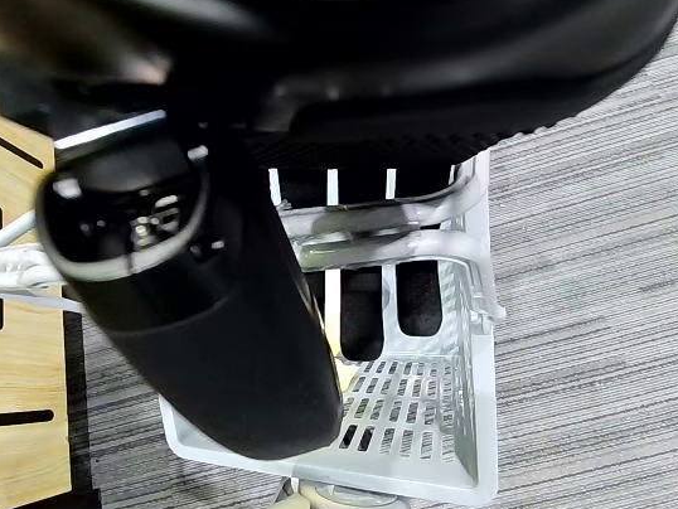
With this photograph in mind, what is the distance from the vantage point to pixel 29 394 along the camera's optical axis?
52.3 cm

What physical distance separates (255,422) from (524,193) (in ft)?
2.174

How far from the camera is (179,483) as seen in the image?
0.578 metres

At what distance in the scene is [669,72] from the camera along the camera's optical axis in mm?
665

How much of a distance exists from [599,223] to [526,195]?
4.53 inches

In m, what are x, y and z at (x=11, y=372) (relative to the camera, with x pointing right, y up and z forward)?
(-0.451, -0.163, 0.512)

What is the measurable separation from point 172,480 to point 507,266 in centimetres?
63.4

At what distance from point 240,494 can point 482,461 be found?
478 millimetres

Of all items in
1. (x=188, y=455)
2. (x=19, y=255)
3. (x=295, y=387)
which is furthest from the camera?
(x=188, y=455)

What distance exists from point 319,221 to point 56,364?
26.46 inches

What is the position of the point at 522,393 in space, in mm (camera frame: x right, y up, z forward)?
(267, -203, 541)

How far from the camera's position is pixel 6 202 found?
0.599 meters

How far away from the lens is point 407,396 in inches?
13.46

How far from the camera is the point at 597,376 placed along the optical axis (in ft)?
1.751

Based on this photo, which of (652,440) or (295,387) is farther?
(652,440)

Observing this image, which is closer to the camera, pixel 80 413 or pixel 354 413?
pixel 354 413

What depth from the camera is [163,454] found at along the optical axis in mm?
598

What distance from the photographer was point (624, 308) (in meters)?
0.557

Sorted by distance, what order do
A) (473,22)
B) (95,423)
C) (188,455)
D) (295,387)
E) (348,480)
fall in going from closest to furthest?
(473,22), (295,387), (348,480), (188,455), (95,423)

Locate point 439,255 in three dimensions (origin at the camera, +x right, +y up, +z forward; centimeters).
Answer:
(2.8, 0.0, 10.8)

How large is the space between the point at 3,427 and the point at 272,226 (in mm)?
632

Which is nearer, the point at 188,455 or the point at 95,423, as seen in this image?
the point at 188,455

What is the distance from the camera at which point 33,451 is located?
1.630 feet
